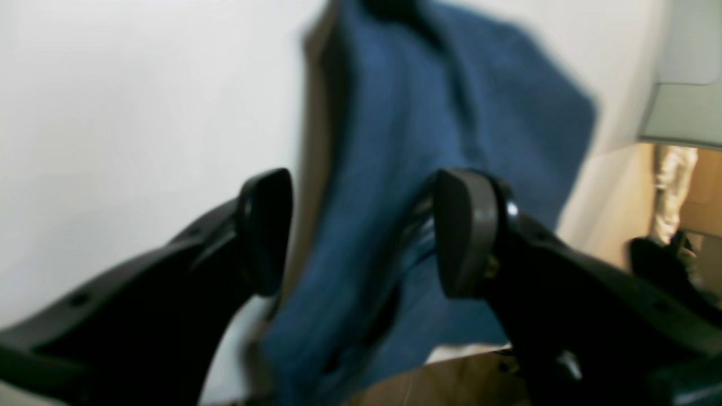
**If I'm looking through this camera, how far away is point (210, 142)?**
0.118 m.

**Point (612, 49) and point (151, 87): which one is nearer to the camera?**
Point (151, 87).

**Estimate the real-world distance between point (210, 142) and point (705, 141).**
0.672 m.

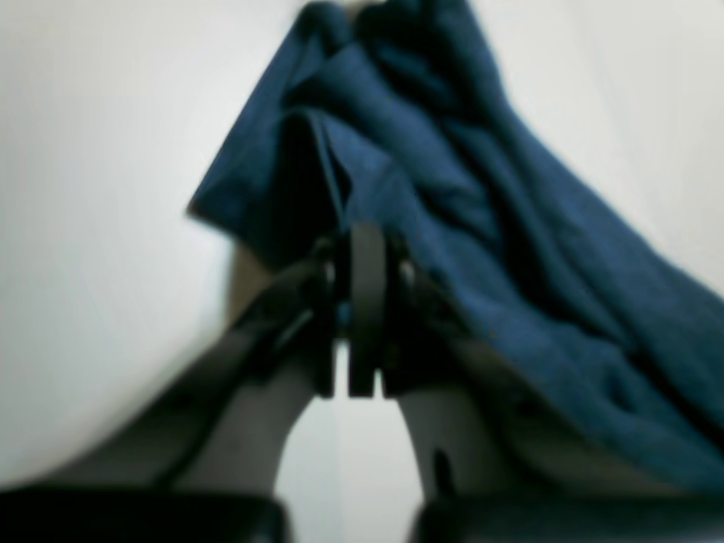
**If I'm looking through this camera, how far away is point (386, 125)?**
0.172 m.

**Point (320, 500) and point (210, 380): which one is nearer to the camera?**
Point (210, 380).

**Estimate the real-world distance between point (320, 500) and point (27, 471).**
0.097 m.

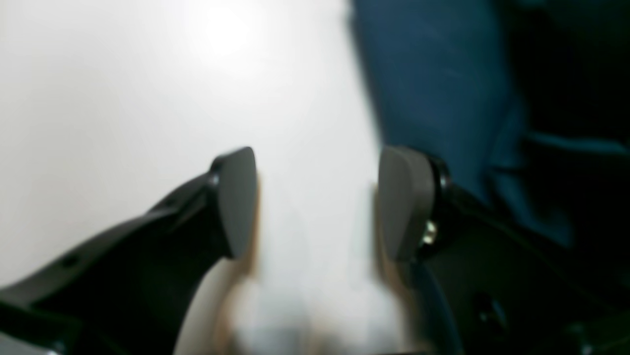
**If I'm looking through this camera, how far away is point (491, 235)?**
0.063 m.

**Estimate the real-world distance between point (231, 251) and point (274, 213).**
0.039 m.

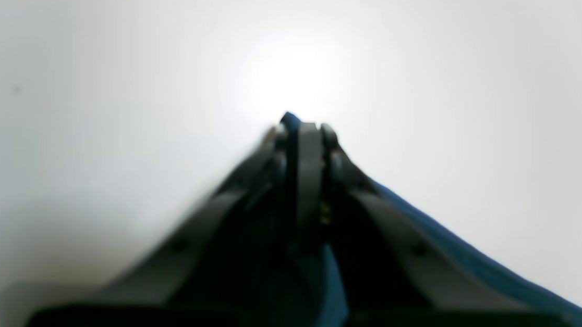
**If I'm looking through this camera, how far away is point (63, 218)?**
0.102 m.

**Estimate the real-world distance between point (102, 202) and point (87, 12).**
0.072 m.

